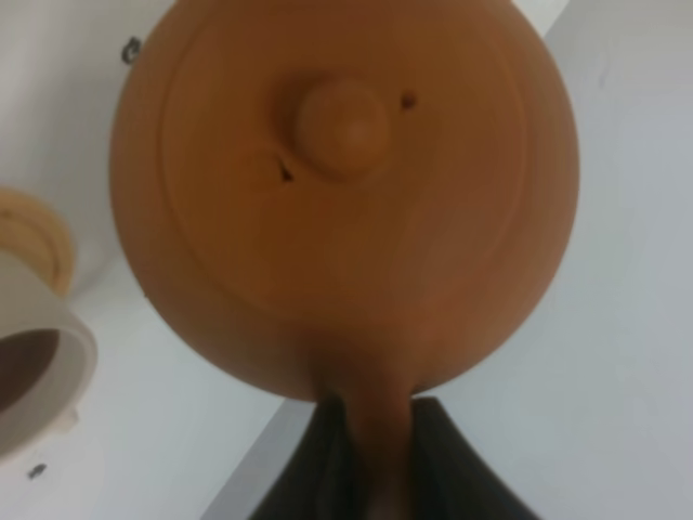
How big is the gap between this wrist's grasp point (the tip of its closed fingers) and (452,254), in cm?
3.5

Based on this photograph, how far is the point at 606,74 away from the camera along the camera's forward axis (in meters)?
0.439

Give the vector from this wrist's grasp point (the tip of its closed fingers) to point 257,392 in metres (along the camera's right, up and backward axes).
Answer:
(-0.059, -0.050, -0.285)

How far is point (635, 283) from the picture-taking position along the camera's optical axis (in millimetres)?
434

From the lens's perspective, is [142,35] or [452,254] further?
[142,35]

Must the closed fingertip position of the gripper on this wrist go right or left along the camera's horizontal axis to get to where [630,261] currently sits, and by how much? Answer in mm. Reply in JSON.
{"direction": "right", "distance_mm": 182}

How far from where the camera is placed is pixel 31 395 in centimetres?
20.2

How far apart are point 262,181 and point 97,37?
101 millimetres

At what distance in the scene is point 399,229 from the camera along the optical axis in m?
0.121

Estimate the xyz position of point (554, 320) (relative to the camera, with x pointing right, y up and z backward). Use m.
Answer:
(0.140, -0.040, -0.450)

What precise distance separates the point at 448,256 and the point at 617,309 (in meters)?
0.355

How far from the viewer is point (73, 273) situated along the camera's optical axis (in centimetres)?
23.6

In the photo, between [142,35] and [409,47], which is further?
[142,35]

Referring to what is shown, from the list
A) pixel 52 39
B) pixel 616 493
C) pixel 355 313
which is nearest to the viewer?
pixel 355 313

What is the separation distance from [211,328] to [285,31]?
0.057 m

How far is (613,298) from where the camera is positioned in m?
0.438

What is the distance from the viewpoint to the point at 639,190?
43.2 cm

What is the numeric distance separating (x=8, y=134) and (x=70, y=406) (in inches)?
3.19

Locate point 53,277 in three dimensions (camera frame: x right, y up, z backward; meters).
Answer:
(-0.100, -0.005, -0.226)

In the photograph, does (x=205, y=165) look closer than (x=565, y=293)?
Yes

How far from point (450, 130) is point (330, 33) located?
0.029 m

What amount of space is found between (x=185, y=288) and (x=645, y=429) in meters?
0.394

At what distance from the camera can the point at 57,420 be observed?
0.200 meters

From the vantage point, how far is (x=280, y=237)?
121mm

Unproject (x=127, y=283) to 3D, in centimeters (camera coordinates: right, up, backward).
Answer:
(-8.9, -0.9, -26.5)

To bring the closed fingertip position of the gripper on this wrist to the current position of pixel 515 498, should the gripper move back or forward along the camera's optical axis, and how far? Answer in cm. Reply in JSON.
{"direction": "back", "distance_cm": 3.6}

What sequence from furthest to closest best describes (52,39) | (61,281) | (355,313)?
(61,281), (52,39), (355,313)
